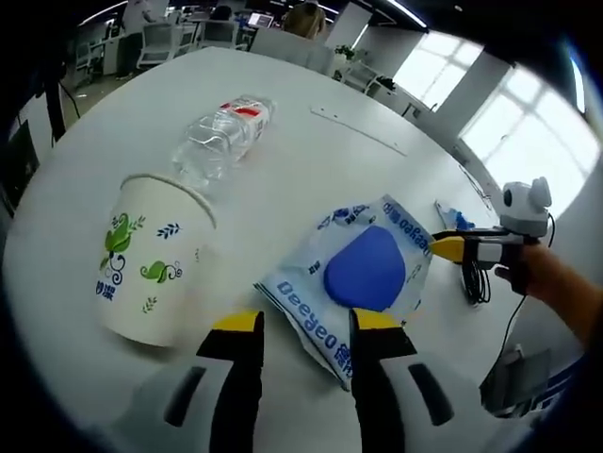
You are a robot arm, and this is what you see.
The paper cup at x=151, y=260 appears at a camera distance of 6.8 cm.
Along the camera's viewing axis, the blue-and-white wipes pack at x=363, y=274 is 17.0 cm out.
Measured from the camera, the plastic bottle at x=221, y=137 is 14.6 cm away.
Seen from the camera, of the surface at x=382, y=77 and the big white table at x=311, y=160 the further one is the surface at x=382, y=77.
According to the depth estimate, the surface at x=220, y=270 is 13.3 cm from the camera.
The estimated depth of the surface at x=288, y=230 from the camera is 17.9 cm.
